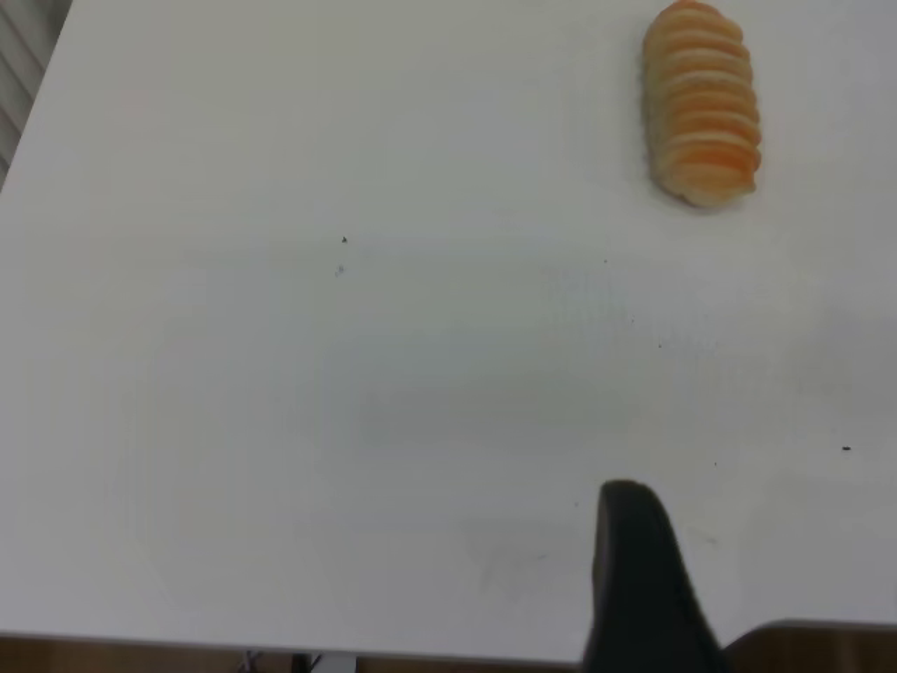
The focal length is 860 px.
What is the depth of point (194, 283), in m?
0.499
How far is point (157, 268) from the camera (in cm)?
50.4
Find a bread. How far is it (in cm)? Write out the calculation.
Pixel: (700, 101)
Opposite edges: (642, 112), (756, 96)
Size in the image = √((756 - 642)² + (112 - 96)²) = 115 px
Physical size ≈ 6.9 cm
Distance from the camera = focal length · physical size / size in the image = 860 · 6.9 / 115 = 51.6 cm
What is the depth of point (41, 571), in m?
0.429
